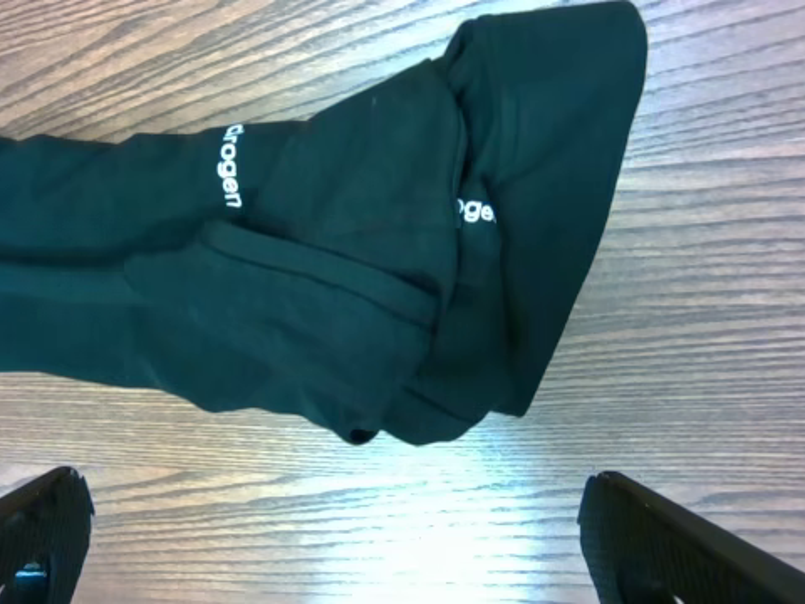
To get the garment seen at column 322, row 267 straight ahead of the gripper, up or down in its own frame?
down

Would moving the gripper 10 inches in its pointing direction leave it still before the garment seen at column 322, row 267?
no

